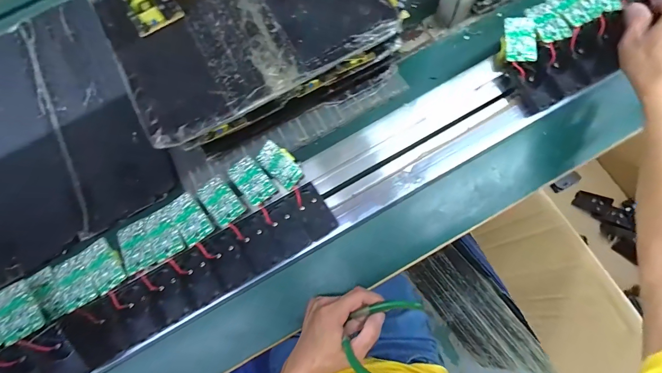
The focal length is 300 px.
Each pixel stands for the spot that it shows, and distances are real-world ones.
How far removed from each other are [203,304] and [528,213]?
0.536m

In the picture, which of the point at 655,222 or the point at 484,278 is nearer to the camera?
the point at 655,222

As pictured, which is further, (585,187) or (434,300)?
(434,300)

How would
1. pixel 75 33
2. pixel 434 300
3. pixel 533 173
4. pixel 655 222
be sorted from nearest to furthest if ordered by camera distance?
pixel 655 222 → pixel 533 173 → pixel 75 33 → pixel 434 300

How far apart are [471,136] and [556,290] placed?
1.100 feet

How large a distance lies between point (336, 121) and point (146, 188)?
0.321 m

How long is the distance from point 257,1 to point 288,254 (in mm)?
338

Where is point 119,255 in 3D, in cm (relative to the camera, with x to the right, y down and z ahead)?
(-27.2, 8.9, 38.5)

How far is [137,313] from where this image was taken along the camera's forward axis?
1.254 ft

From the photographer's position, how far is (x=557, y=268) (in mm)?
510

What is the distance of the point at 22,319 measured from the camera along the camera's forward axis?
1.130 feet

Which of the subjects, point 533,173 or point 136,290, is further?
point 533,173

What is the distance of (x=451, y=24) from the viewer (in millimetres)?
514

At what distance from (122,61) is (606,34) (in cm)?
67.0

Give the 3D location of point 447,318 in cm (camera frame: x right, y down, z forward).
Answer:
(39.5, 44.8, 101.9)

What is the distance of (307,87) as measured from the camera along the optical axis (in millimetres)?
427

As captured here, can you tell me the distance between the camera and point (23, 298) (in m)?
0.356

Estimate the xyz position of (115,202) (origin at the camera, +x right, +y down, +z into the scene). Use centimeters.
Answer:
(-34.2, 2.6, 47.6)

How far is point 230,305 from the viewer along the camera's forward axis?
17.78 inches

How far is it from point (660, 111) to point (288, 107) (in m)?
0.447

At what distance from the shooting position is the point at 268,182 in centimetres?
38.6

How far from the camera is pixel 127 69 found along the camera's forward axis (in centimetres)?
39.4

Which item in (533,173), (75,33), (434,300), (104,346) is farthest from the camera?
(434,300)
